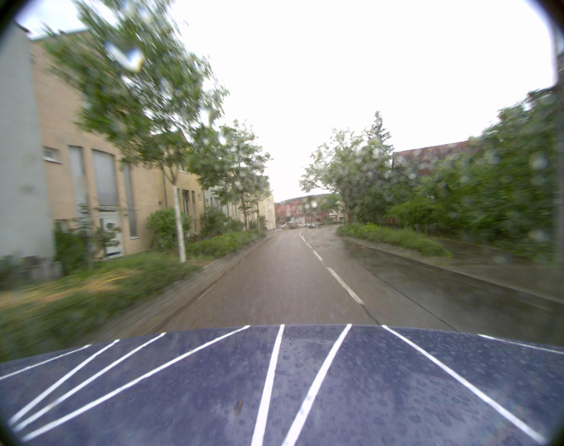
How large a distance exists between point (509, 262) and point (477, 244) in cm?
235

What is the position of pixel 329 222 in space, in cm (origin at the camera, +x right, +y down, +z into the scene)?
(1484, -80, 6271)

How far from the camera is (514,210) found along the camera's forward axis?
20.9ft

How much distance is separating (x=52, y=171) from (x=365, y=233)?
51.6 feet

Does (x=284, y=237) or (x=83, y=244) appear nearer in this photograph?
(x=83, y=244)

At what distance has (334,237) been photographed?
21.8m

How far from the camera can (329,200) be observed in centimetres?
6081

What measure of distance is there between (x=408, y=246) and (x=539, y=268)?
343cm

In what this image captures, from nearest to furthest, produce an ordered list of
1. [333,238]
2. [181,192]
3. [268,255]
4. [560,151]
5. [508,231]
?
[560,151], [508,231], [268,255], [181,192], [333,238]

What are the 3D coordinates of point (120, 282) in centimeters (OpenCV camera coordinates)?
(-268, 94, 326)

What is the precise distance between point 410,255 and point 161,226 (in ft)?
38.3

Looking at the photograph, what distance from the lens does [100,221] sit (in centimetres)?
884

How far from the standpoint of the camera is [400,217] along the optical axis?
1620 cm

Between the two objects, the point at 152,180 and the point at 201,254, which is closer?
the point at 201,254

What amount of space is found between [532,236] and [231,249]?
9938 mm

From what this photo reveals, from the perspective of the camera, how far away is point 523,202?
613 centimetres

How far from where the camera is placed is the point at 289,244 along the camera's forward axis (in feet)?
54.1

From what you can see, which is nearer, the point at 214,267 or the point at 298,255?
the point at 214,267

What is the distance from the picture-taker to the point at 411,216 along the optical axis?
50.6ft

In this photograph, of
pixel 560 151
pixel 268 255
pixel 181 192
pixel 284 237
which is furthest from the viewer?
pixel 284 237

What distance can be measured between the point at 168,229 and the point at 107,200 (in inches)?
111

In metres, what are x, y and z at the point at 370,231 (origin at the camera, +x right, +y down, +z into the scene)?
(5.85, 0.40, 13.20)

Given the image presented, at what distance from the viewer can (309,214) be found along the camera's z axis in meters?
69.7
